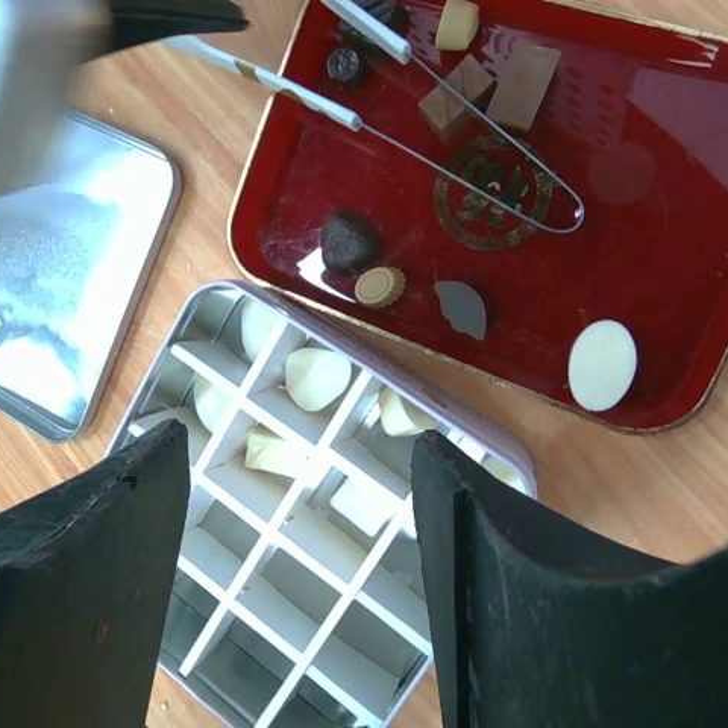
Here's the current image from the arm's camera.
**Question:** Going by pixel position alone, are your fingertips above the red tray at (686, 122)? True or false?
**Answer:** False.

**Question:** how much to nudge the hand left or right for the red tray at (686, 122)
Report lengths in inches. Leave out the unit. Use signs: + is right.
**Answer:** 6.6

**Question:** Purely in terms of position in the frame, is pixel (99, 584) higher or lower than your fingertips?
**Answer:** Lower.

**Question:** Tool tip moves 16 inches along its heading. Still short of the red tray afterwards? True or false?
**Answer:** False.

